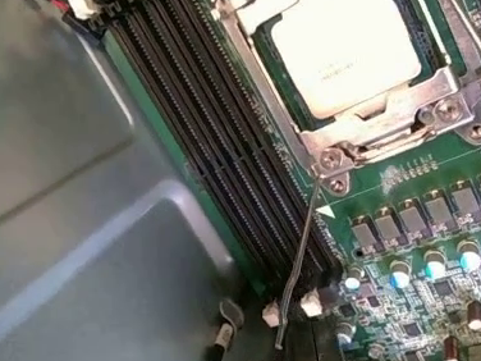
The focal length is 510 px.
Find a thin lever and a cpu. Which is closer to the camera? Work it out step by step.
Thin lever: at (298, 261), depth: about 21.3 cm
Cpu: at (347, 45), depth: about 17.2 cm
Comparison: 17.2 < 21.3
Closer: cpu
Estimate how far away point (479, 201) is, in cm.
18.7
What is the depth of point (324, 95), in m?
0.182
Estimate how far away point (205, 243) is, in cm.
23.1
